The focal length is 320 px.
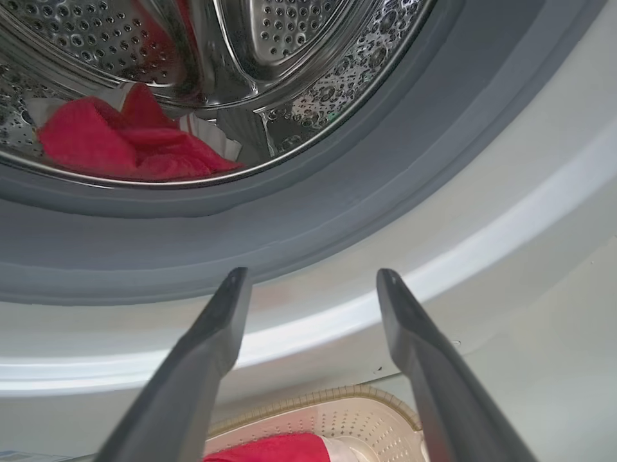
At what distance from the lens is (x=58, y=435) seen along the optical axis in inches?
7.88

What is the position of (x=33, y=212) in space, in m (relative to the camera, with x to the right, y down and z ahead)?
(-0.123, -0.008, 0.141)

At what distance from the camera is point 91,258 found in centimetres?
13.5

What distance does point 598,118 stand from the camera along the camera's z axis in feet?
0.448

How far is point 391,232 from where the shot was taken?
0.558 ft

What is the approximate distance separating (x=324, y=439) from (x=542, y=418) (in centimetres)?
30.2

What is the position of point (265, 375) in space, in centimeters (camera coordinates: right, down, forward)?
(-2.9, 10.0, 21.2)

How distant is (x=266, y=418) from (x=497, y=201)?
240 mm

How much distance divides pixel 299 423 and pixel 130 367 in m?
0.164

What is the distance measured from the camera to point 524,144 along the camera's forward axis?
14.6 cm

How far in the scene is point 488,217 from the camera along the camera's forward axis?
6.76 inches

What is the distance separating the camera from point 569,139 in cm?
14.4

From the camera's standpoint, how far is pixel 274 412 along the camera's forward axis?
10.04 inches

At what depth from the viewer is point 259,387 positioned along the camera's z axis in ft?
0.749

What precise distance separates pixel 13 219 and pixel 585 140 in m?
0.265

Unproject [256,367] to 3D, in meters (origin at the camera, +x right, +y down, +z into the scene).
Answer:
(-0.033, 0.090, 0.201)
